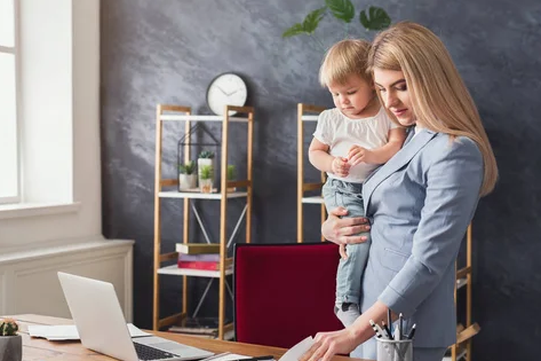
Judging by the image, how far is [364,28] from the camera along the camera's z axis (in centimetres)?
461

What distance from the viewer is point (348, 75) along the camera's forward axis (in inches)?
107

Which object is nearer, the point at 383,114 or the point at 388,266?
the point at 388,266

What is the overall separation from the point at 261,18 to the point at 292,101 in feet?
1.74

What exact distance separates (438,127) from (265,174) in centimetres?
287

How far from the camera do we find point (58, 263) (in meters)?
4.82

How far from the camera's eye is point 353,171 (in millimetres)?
2785

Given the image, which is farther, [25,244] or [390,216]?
[25,244]

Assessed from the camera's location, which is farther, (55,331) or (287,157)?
(287,157)

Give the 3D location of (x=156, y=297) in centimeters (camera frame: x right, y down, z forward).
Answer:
(-68, 69, 499)

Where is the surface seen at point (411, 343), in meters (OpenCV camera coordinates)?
(0.35, 0.40, 2.08)

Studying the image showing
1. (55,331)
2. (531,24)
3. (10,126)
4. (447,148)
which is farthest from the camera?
(10,126)

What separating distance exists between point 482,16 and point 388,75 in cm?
242

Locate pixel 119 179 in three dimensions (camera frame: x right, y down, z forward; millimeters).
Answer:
(-970, -7, 5374)

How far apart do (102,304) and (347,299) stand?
719 millimetres

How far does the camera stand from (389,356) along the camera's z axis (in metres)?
2.09

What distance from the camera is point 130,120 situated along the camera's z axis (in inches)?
210

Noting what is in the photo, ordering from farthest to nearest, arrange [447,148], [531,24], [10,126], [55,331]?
1. [10,126]
2. [531,24]
3. [55,331]
4. [447,148]

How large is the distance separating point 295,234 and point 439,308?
8.69 ft

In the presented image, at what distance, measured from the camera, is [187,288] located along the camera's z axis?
17.2 ft

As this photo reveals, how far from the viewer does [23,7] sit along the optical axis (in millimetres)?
5170

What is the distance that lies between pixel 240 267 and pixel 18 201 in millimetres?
2669

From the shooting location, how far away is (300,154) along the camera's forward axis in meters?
4.51
